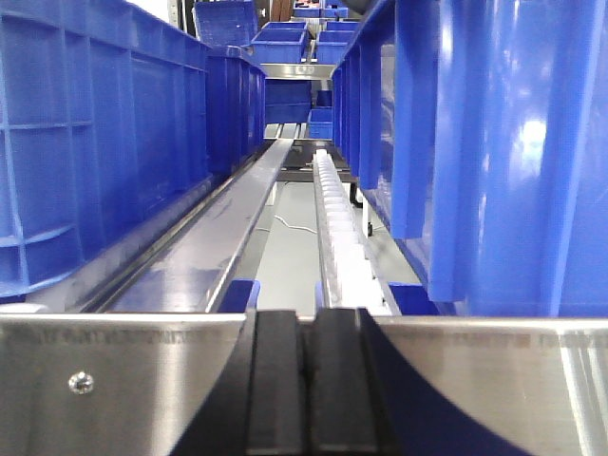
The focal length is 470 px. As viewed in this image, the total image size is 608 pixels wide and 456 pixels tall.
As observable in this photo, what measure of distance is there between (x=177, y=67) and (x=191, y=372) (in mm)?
354

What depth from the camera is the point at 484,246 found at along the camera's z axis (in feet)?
0.666

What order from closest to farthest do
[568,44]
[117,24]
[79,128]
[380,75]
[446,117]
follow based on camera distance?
[568,44]
[446,117]
[79,128]
[117,24]
[380,75]

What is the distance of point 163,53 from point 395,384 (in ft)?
1.345

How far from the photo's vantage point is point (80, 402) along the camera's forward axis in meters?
0.183

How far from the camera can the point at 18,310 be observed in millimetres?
250

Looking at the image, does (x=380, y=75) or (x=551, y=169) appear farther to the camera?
(x=380, y=75)

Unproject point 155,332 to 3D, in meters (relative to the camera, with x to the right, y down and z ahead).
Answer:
(-0.060, 0.048, 0.192)

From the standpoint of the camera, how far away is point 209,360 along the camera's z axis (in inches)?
7.53

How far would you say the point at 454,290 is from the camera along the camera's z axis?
22.7 centimetres

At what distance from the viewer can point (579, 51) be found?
169mm

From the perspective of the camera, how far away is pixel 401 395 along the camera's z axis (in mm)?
76

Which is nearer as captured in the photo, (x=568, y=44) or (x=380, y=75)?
(x=568, y=44)

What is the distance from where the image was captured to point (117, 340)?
0.192 m

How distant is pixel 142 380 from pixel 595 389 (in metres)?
0.180

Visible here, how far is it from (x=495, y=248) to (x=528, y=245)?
13 mm

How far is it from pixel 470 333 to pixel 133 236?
0.870ft

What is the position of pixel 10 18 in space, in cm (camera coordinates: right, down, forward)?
(-13.4, -8.9, 21.6)

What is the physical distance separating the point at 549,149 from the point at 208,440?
166mm

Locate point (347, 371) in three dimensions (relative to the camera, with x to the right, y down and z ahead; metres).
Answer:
(0.008, 0.029, 0.086)

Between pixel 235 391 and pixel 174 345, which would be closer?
pixel 235 391

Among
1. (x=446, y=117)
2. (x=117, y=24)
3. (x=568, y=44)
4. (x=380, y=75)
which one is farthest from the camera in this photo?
(x=380, y=75)

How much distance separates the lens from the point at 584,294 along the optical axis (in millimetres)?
206
